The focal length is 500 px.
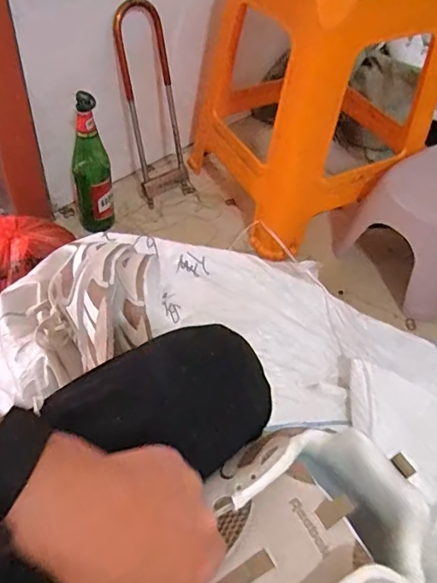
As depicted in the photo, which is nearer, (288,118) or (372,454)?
(372,454)

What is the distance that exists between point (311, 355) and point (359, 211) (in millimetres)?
320

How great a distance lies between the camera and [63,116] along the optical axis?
0.964 metres

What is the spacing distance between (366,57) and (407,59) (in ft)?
0.313

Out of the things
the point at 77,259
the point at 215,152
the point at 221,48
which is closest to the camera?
the point at 77,259

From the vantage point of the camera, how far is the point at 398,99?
1186mm

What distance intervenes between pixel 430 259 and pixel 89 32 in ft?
2.440

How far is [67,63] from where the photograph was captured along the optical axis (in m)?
0.921

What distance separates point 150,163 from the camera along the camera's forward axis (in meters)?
1.109

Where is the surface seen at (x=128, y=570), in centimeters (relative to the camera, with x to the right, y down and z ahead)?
(-3.9, 12.0, 22.0)

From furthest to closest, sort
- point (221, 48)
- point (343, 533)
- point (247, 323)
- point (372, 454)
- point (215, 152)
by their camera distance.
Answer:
point (215, 152)
point (221, 48)
point (247, 323)
point (372, 454)
point (343, 533)

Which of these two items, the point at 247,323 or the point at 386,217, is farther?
the point at 386,217

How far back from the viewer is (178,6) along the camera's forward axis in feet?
4.158

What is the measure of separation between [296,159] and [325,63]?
15.7 cm

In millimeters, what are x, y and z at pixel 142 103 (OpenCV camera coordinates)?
(-161, -398, 1024)

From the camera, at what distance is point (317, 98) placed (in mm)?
796

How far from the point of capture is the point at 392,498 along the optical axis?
1.125 ft

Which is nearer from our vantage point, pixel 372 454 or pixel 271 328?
pixel 372 454

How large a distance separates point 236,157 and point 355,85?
0.326m

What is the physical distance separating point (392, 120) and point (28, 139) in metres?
0.835

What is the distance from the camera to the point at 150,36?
0.922m

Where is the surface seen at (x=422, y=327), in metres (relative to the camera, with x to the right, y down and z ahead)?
(0.358, 0.061, 0.927)

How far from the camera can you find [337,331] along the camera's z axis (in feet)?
2.708
